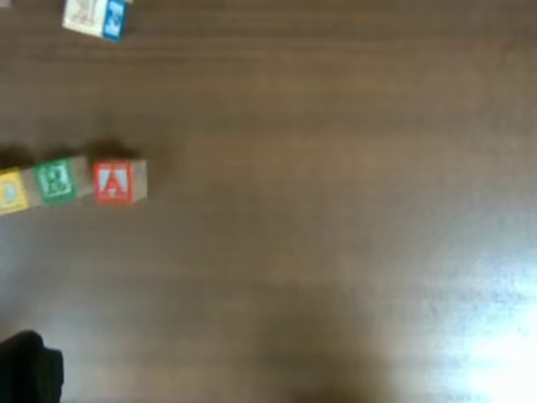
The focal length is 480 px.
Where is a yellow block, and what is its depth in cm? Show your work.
Position in the image: (3, 183)
Endpoints: (1, 173), (10, 211)
Apparent size = √((10 − 1)² + (211 − 173)²) = 39 px
Physical size ≈ 3.1 cm
Depth = focal length × physical size / apparent size = 480 × 3.1 / 39 = 38.2 cm
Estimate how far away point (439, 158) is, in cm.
36.3
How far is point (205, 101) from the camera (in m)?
0.374
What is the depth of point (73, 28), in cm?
34.5
